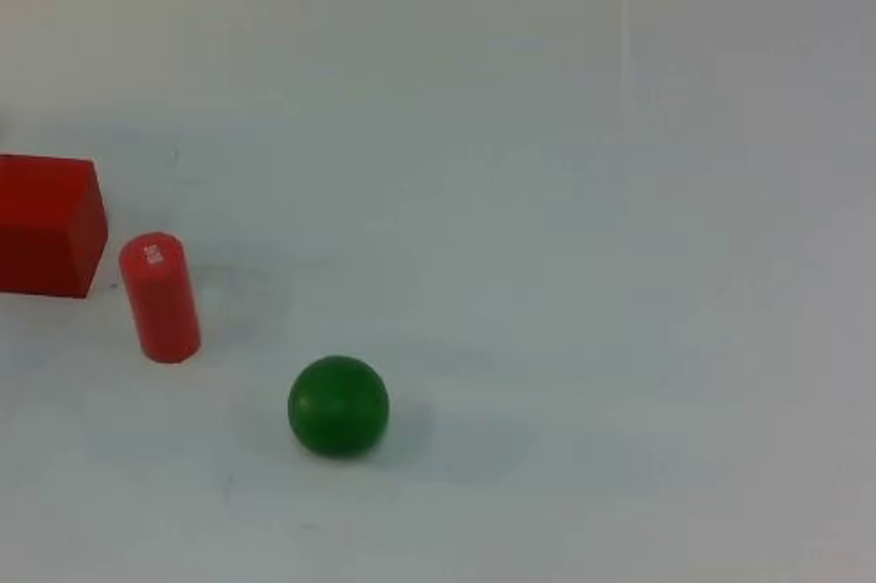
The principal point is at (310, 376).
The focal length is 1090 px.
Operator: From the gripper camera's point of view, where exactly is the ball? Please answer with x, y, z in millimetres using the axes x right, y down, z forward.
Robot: [11, 10, 444]
